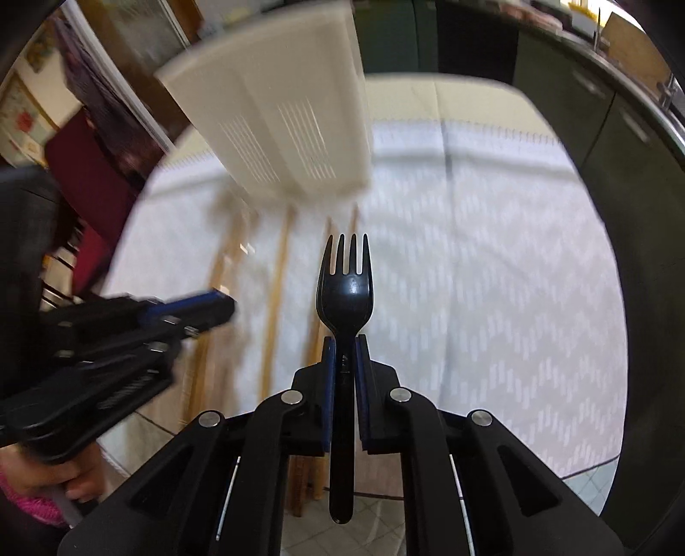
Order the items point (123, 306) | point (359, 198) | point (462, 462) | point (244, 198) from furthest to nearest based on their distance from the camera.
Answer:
point (244, 198), point (359, 198), point (123, 306), point (462, 462)

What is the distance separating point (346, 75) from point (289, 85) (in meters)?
0.035

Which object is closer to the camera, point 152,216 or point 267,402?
point 267,402

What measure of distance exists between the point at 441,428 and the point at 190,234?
27.7 centimetres

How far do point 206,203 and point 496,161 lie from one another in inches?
11.99

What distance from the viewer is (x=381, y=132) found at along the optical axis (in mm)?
243

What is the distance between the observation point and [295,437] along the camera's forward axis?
0.213 feet

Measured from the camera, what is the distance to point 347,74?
0.114 metres

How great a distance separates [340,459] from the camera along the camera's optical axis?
0.079 m

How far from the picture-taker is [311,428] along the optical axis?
0.069m

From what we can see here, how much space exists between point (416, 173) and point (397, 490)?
245 mm

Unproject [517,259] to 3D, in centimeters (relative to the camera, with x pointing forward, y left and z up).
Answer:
(16.3, -13.2, 1.7)

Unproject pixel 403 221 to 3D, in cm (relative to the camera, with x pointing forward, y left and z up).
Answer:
(19.5, -4.9, 4.7)

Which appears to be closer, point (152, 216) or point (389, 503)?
point (389, 503)

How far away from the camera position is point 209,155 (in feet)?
0.989

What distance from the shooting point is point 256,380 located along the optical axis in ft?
0.563

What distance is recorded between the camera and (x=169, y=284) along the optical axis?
224mm

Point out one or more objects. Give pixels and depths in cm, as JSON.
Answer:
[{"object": "holder", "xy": [283, 110], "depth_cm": 14.2}, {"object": "black plastic fork", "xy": [346, 291], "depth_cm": 13.1}]
